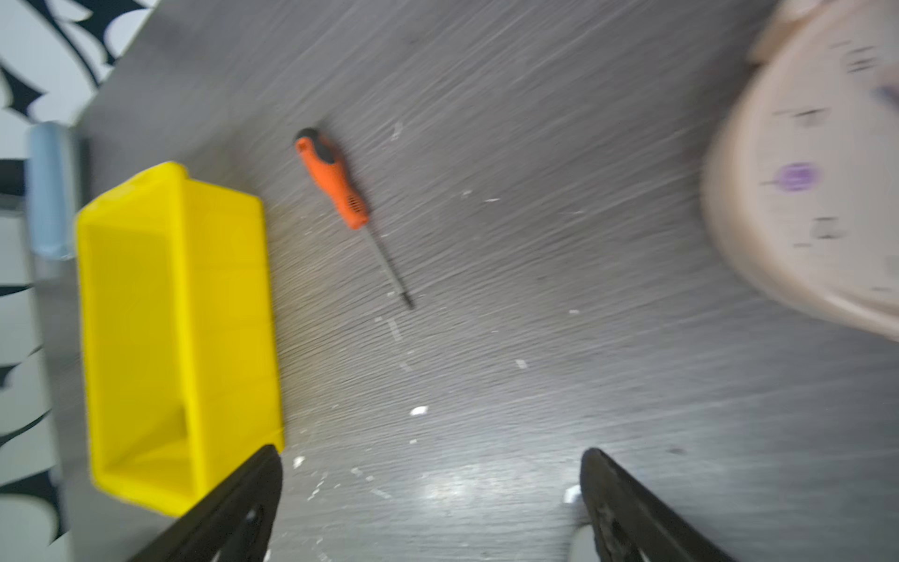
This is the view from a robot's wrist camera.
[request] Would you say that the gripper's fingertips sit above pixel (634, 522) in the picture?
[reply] Yes.
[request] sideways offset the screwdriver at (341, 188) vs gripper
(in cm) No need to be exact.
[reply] Left by 7 cm.
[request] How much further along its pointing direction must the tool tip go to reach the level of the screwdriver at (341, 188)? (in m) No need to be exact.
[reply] 0.18 m.
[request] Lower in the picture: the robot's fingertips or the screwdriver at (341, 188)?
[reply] The robot's fingertips.
